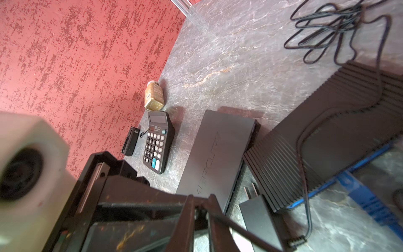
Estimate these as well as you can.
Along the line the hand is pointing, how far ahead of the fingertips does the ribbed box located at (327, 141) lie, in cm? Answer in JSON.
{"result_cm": 4.3}
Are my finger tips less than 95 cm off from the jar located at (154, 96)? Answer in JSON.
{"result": true}
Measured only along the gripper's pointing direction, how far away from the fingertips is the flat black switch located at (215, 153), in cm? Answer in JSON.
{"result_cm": 11.5}
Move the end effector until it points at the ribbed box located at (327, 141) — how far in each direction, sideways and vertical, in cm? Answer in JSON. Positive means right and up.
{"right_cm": 11.7, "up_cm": 1.5}
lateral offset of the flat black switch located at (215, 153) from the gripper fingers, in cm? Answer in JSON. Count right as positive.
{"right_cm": 2.9}
